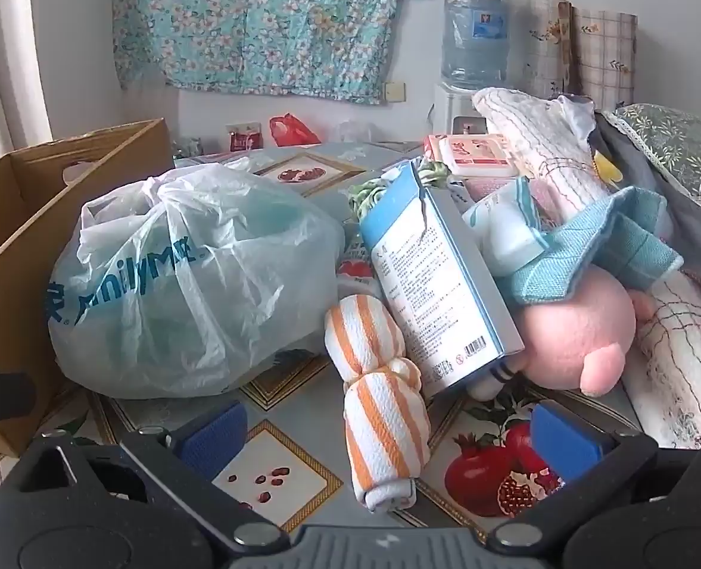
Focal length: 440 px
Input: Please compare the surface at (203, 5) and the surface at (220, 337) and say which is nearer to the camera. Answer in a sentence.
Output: Weighing the surface at (203, 5) against the surface at (220, 337) for camera distance, the nearer is the surface at (220, 337).
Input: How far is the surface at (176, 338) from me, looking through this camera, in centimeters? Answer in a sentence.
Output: The camera is separated from the surface at (176, 338) by 26.9 cm.
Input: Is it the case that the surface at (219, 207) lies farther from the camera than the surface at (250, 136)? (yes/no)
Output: no
